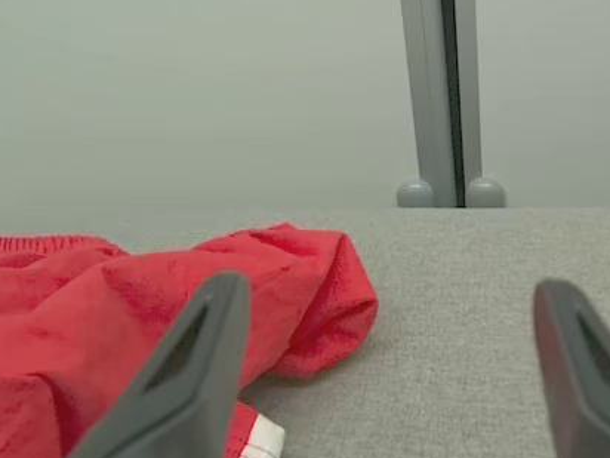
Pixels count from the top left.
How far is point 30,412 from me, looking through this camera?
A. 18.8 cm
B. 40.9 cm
A. 18.8 cm
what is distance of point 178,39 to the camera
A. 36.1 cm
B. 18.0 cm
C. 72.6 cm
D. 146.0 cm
C. 72.6 cm
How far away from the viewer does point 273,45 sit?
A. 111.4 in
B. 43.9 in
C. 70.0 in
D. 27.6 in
D. 27.6 in
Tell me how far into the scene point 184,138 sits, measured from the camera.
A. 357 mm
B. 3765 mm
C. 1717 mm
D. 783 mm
D. 783 mm
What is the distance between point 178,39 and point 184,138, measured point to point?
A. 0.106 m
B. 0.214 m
A. 0.106 m
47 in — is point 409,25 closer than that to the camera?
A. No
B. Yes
B. Yes
